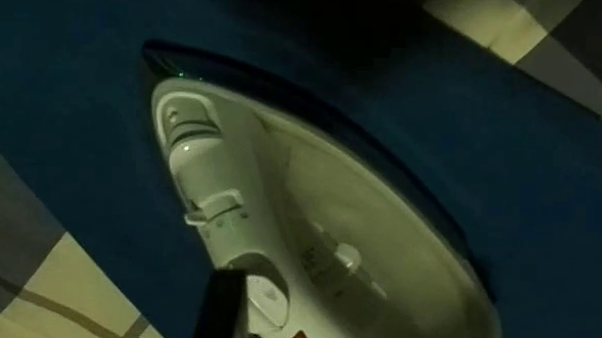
the spot at column 411, row 298 camera depth (centimeters)	41.0
the spot at column 422, row 251 camera distance (centimeters)	40.8
deeper of the spot at column 312, row 57 and the spot at column 83, row 297	spot at column 83, row 297
estimated 3D distance, the spot at column 113, row 48 to the spot at column 422, row 251 (centimeters)	19.9
the spot at column 135, row 288-the spot at column 113, row 48 closer to camera	spot at column 113, row 48
the spot at column 539, row 212 distance to camera (centimeters)	44.6
Euclidean distance the spot at column 83, row 297 to the spot at column 539, row 212 (centimeters)	29.5
